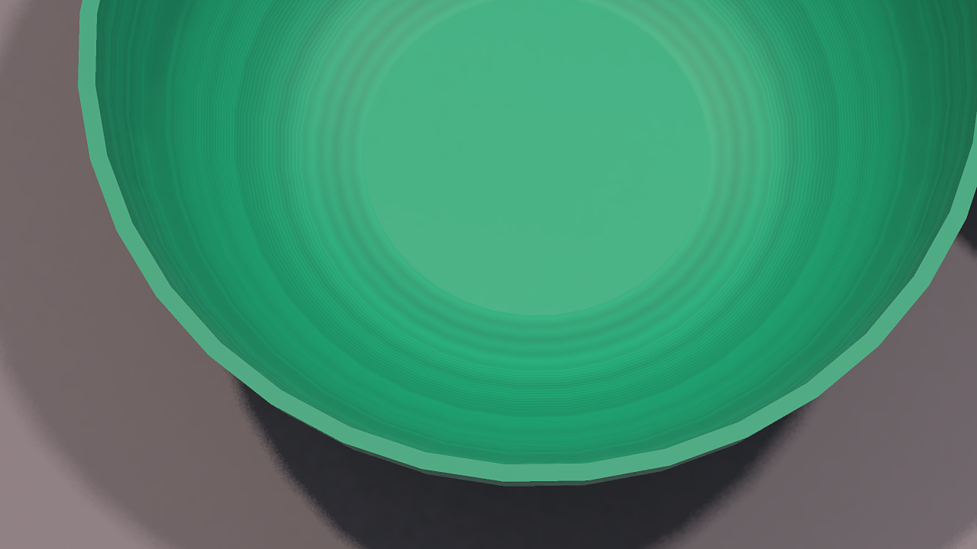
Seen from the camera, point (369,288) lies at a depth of 0.735 m.
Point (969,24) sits 0.704 m from the camera.
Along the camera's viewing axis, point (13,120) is 0.753 m out.
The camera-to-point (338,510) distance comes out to 0.726 m.
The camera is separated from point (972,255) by 0.742 m.
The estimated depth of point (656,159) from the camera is 0.745 m.
